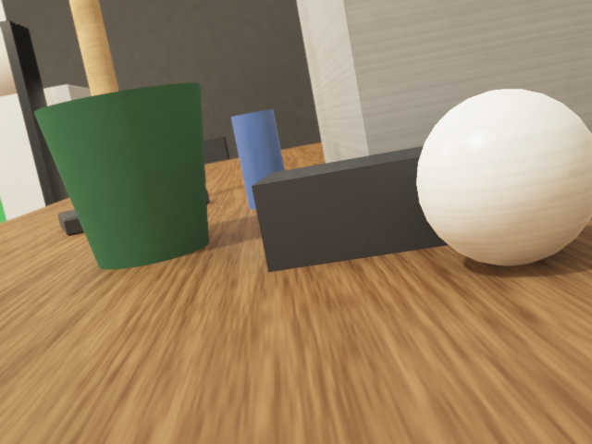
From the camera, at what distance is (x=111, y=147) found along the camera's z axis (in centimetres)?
31.0

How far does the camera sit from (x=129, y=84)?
4319 millimetres

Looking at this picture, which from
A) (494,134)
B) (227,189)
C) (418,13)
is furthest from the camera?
(227,189)

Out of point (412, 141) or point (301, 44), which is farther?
point (301, 44)

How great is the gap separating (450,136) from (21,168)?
3.006 m

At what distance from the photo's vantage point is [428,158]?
198 mm

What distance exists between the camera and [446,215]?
193 mm

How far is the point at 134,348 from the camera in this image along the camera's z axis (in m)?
0.195

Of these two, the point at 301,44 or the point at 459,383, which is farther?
the point at 301,44

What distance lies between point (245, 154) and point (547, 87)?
0.743 feet

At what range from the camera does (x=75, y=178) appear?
322 mm

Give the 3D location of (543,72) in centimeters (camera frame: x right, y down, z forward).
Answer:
(11.8, -7.1, 30.1)

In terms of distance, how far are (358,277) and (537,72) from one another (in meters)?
0.148

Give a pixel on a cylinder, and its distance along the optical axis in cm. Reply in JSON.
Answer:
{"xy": [257, 148], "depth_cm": 46.0}

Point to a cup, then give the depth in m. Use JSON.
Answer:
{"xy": [133, 171], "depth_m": 0.315}

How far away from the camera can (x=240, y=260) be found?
0.297 metres

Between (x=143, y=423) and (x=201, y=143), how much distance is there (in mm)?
224

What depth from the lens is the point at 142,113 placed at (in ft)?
1.017

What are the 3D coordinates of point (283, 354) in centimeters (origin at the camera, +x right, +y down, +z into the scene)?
(-0.3, 3.5, 16.6)
